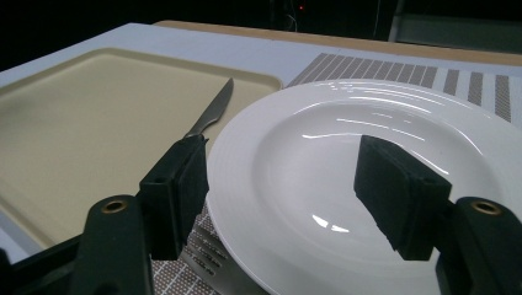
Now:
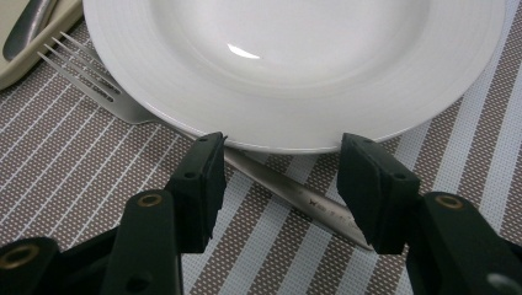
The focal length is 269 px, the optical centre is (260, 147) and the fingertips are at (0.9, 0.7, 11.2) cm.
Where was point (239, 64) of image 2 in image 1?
[327, 235]
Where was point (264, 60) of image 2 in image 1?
[353, 234]
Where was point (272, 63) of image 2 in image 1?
[362, 236]
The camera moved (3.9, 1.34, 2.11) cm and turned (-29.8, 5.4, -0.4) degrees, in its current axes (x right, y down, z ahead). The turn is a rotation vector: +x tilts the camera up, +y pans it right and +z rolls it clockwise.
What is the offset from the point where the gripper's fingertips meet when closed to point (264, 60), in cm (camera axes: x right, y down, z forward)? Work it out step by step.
Same point in image 1: (353, 234)
Lens distortion: small
With the camera's turn undone = (353, 234) rotated by (29.8, -5.4, 0.4) degrees = (323, 90)
Shift in x = 323 - 264 = 59 px
Pixels from centre = 323 - 260 = 63 px
Depth = (focal length * move right - pixels from centre * move ahead) / shift = (269 * 3.9 - 63 * 2.11) / 59 = (1049.1 - 132.93) / 59 = 916.17 / 59 = 15.5 cm
Right of the camera = (x - centre x) * depth / focal length = (264 - 260) * 15.5 / 269 = 0.2 cm
Down from the camera = (y - centre y) * depth / focal length = (60 - 147) * 15.5 / 269 = -5.0 cm
Offset = (right, down, depth) - fingertips = (0.2, -5.0, 15.5) - (0.9, 0.7, 11.2) = (-0.7, -5.7, 4.3) cm
If I closed now, would that point be between the fingertips? no
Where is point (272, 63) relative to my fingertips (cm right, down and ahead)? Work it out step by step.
Same point in image 1: (362, 236)
Lens distortion: small
With the camera's turn undone = (362, 236) rotated by (29.8, -5.4, 0.4) degrees = (331, 92)
Shift in x = 331 - 272 = 59 px
Pixels from centre = 331 - 260 = 71 px
Depth = (focal length * move right - pixels from centre * move ahead) / shift = (269 * 3.9 - 71 * 2.11) / 59 = (1049.1 - 149.81) / 59 = 899.29 / 59 = 15.2 cm
Right of the camera = (x - centre x) * depth / focal length = (272 - 260) * 15.2 / 269 = 0.7 cm
Down from the camera = (y - centre y) * depth / focal length = (63 - 147) * 15.2 / 269 = -4.7 cm
Offset = (right, down, depth) - fingertips = (0.7, -4.7, 15.2) - (0.9, 0.7, 11.2) = (-0.2, -5.4, 4.0) cm
If I closed now, would that point be between the fingertips? no
